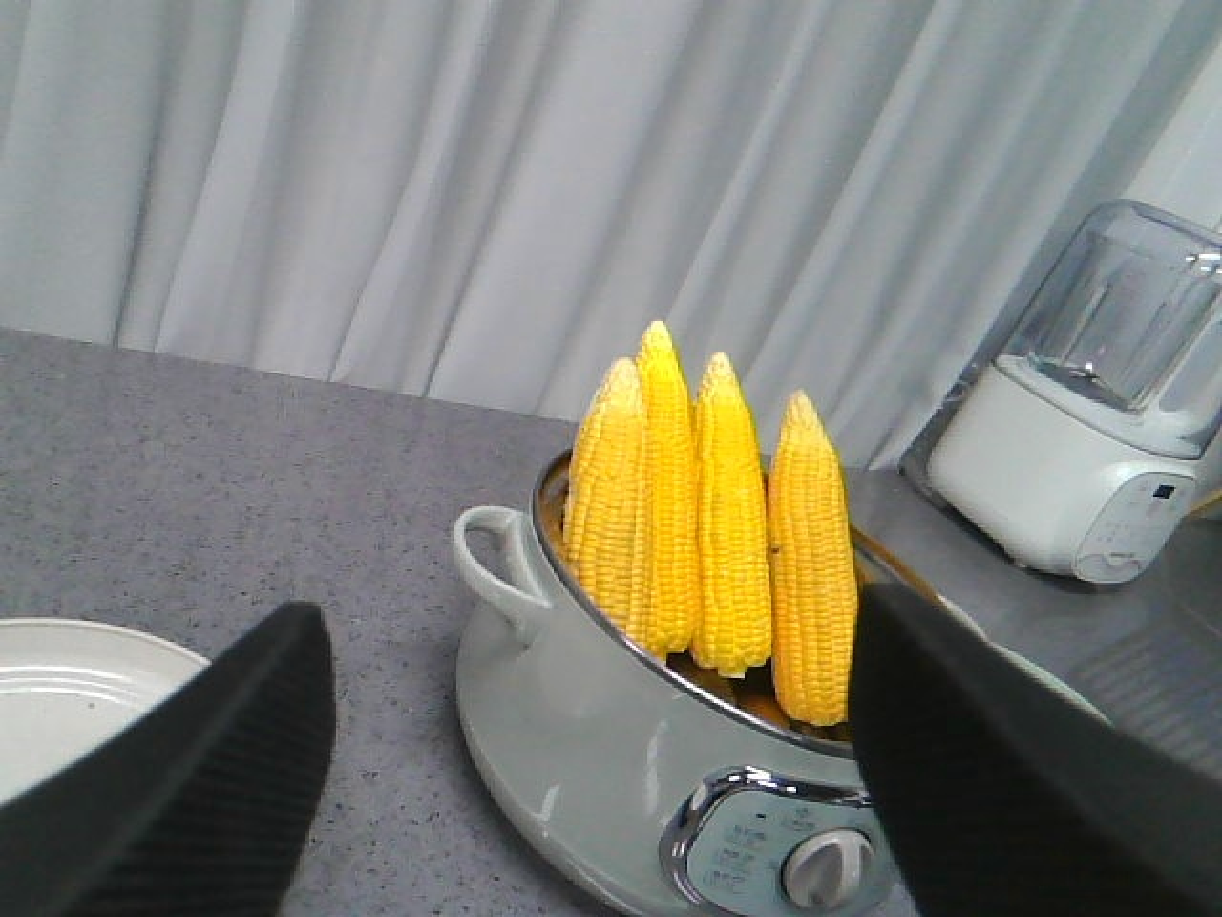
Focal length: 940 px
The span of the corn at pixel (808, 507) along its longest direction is 17.8 cm.
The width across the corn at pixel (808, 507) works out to 4.4 cm.
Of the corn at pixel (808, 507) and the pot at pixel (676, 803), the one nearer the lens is the pot.
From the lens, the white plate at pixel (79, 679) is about 41.7 cm away.
